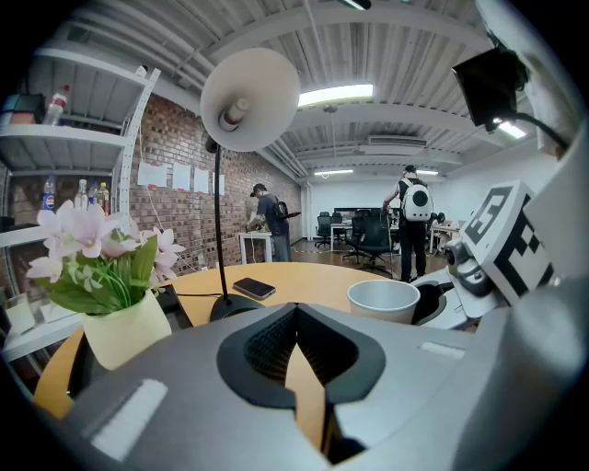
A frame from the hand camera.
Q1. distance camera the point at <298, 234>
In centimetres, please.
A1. 536 centimeters

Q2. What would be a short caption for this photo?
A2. Gripper over an office table

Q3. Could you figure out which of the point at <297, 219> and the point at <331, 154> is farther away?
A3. The point at <297, 219>

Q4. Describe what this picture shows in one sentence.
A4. A wide-angle view from a gripper shows a round wooden table with a lamp, a phone, a cup and a pot of pink flowers, with two people and office chairs in the room behind.

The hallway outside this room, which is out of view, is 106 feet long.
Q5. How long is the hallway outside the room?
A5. The hallway is 106 feet long.

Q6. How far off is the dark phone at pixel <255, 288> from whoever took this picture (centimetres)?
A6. 41 centimeters

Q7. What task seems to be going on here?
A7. A gripper seems to be working with the items on a table, though the exact task isn't clear.

